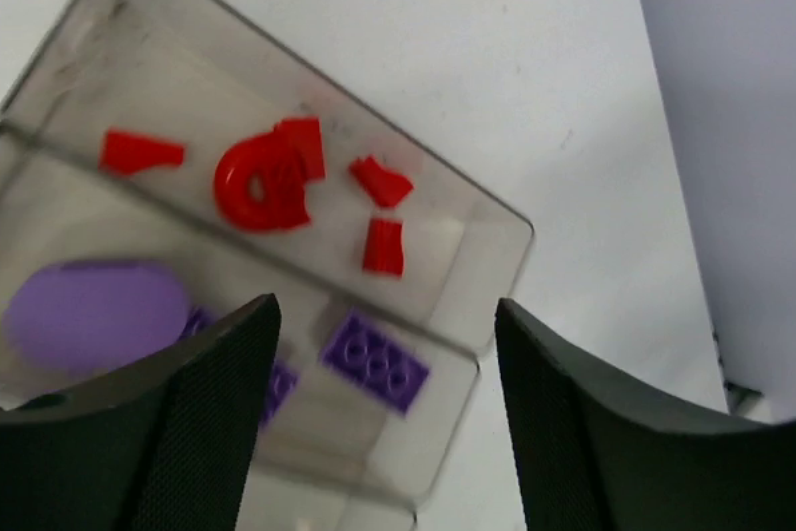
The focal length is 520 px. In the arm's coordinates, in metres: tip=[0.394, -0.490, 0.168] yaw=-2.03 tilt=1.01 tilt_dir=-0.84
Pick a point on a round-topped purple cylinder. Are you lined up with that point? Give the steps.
Round-topped purple cylinder: pixel (94, 309)
Spot straight below the gripper: (262, 281)
Offset right in the image ≈ -0.072 m
Offset up in the image ≈ -0.008 m
Image right, in the arm's axes = (cos(yaw), sin(yaw)) = (cos(-2.03), sin(-2.03)) = (-0.443, -0.896)
Image up, in the arm's axes = (-sin(yaw), cos(yaw)) = (0.896, -0.443)
Move = offset right × image right + offset up × image up = -0.072 × (-0.443, -0.896) + (-0.008) × (0.896, -0.443) = (0.025, 0.068) m
New position = tip + move = (0.394, -0.490) + (0.025, 0.068) = (0.419, -0.422) m
Distance to move = √(0.025² + 0.068²) = 0.072 m
Lined up (within 0.02 m)? 0.072 ≥ 0.02, so no
